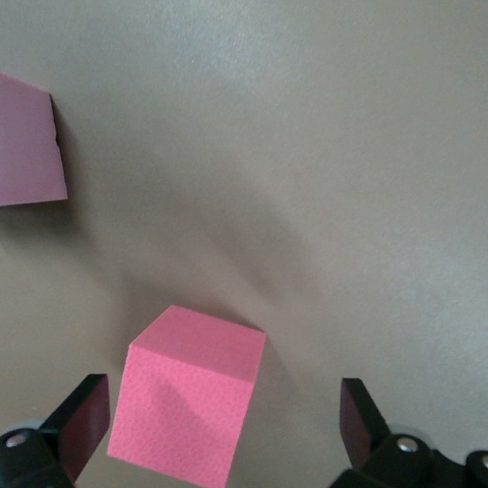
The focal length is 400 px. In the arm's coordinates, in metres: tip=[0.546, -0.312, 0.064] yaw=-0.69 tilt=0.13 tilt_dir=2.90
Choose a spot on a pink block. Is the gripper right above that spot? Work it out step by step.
Pink block: at (191, 366)
Spot straight below the gripper: (229, 385)
Error right in the image ≈ -0.017 m
Error up in the image ≈ 0.009 m
Image right, in the arm's axes = (cos(yaw), sin(yaw)) = (cos(-0.69), sin(-0.69)) = (0.771, -0.637)
Image up, in the arm's axes = (-sin(yaw), cos(yaw)) = (0.637, 0.771)
Move = error right × image right + error up × image up = -0.017 × (0.771, -0.637) + 0.009 × (0.637, 0.771) = (-0.007, 0.018) m
Target = tip + move = (0.546, -0.312) + (-0.007, 0.018) = (0.539, -0.294) m
Length of the move = √((-0.007)² + 0.018²) = 0.019 m
Lined up (within 0.02 m)? 0.019 < 0.02, so yes
